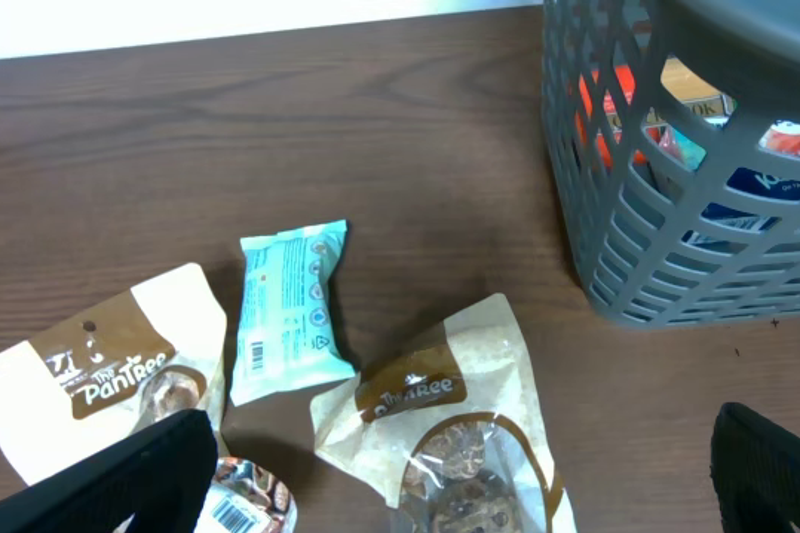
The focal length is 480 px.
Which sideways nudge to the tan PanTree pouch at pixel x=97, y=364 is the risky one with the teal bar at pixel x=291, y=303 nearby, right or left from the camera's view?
right

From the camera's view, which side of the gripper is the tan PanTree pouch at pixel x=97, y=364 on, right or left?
left

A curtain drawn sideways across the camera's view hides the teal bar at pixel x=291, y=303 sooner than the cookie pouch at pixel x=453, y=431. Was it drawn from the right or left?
left

